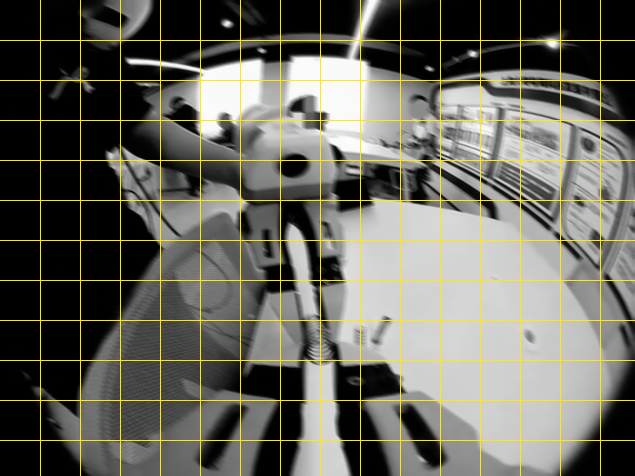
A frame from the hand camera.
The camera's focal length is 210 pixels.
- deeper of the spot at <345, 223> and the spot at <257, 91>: the spot at <257, 91>
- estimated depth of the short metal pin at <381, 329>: 28.1 cm
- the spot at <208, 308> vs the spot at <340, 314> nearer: the spot at <340, 314>
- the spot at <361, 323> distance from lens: 33.3 cm
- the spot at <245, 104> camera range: 373.9 cm
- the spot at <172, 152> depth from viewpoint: 24.2 cm
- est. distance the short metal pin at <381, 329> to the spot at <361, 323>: 5.7 cm
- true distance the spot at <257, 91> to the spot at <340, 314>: 508.7 cm
